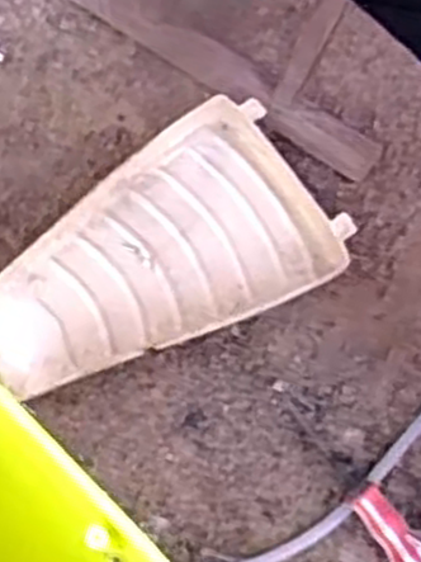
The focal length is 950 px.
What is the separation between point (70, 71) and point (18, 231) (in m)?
0.157

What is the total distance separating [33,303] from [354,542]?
11.97 inches

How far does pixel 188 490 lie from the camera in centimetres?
74.9

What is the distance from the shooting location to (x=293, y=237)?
2.559ft

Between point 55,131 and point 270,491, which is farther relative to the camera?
point 55,131

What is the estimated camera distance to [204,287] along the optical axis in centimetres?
76.1

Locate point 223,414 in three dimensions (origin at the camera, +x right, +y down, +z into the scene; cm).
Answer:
(1.0, 10.4, 75.2)

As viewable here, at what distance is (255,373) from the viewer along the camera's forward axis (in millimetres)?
764

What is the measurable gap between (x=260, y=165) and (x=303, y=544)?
0.305m

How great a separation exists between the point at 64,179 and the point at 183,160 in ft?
0.340

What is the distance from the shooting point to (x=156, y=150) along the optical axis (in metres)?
0.792

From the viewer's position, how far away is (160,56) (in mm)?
822

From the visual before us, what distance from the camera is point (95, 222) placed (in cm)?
76.6

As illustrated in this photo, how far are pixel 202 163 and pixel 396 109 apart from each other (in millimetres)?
181

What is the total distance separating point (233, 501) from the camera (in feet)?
2.426

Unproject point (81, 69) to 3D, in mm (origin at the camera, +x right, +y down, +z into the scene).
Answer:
(-115, -189, 837)

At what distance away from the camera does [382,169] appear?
2.671 ft

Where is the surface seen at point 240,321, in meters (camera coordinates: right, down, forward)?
(0.023, 0.032, 0.757)

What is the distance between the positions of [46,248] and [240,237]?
15.8cm

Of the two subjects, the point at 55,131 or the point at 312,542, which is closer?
the point at 312,542

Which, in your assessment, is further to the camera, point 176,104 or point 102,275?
point 176,104
